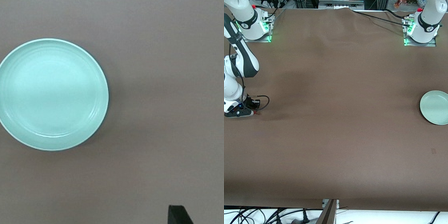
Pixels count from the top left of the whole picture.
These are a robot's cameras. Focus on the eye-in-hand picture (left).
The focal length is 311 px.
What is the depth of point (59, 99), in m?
0.553
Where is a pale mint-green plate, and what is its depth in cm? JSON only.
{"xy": [50, 94], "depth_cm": 55.1}
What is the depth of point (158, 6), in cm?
52.3
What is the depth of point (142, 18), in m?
0.527
